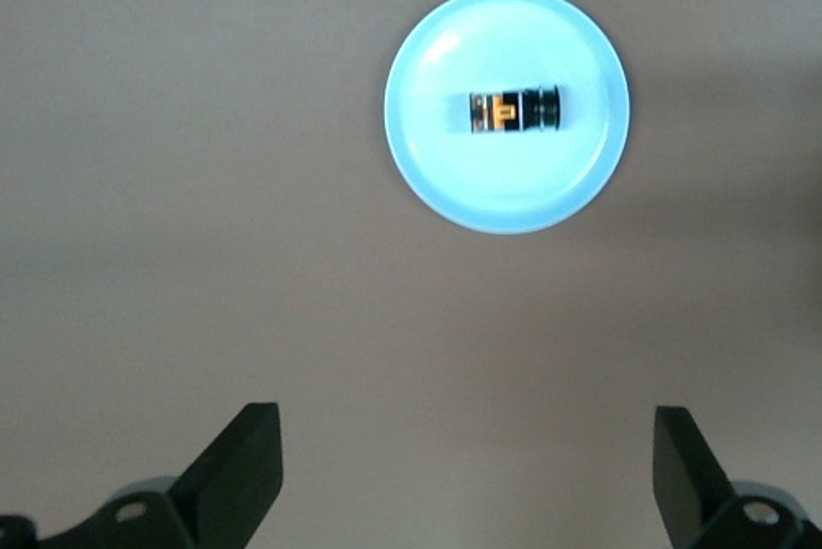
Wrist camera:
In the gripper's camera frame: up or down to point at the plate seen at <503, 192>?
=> Up
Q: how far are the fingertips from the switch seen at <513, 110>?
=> 32.2 centimetres
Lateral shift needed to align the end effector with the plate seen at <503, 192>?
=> Right 0.6 centimetres
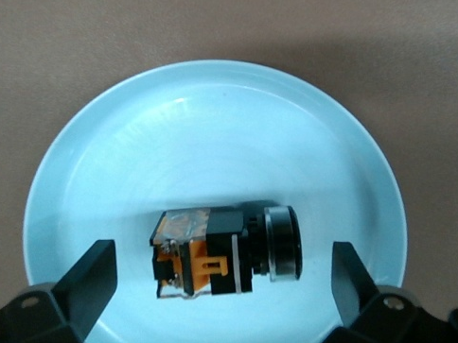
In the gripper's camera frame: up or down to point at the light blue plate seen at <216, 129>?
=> Up
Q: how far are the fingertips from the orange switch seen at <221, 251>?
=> 0.9 centimetres
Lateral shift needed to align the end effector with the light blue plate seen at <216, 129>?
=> Left 0.5 centimetres
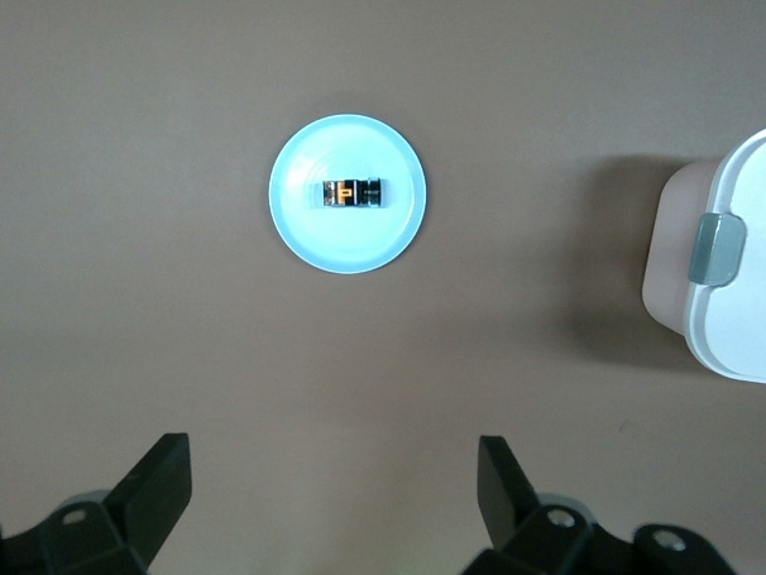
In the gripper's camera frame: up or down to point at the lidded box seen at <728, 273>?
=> Up
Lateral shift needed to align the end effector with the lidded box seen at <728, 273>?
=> Right 33.9 centimetres
